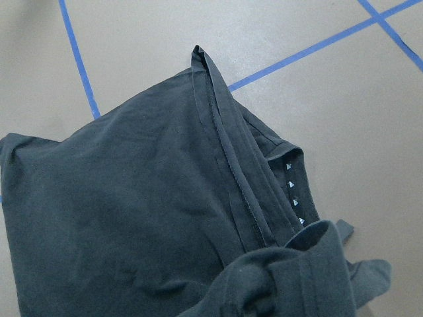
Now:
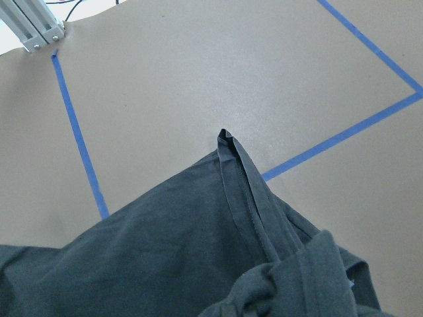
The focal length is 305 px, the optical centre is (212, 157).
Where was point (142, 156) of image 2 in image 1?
[130, 71]
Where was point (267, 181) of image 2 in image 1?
[232, 91]
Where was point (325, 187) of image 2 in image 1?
[280, 95]
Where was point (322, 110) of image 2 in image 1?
[287, 33]
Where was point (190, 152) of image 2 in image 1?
[170, 68]
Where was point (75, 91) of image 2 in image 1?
[76, 18]
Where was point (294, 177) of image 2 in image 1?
[255, 88]
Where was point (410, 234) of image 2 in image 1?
[343, 131]
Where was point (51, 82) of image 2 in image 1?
[55, 11]
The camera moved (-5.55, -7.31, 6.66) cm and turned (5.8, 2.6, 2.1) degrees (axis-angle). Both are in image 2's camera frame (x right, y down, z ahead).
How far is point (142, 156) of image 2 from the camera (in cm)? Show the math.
Same point in image 1: (130, 71)
Lens distortion: small
Corrected for the turn = (130, 71) rotated by (-5.8, -2.6, -2.1) degrees = (114, 106)
Parallax in y = 106 - 156 = -50 px
Pixels from centre = 106 - 157 = -51 px
Depth = (focal length * move down - pixels from centre * move ahead) / parallax = (305 * (-7.31) - (-51) * 6.66) / (-50) = (-2229.55 - (-339.66)) / (-50) = -1889.89 / (-50) = 37.8 cm
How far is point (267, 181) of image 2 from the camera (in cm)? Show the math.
Same point in image 1: (232, 91)
Lens distortion: small
Corrected for the turn = (232, 91) rotated by (-5.8, -2.6, -2.1) degrees = (216, 122)
Parallax in y = 122 - 181 = -59 px
Pixels from centre = 122 - 157 = -35 px
Depth = (focal length * move down - pixels from centre * move ahead) / parallax = (305 * (-7.31) - (-35) * 6.66) / (-59) = (-2229.55 - (-233.1)) / (-59) = -1996.45 / (-59) = 33.8 cm
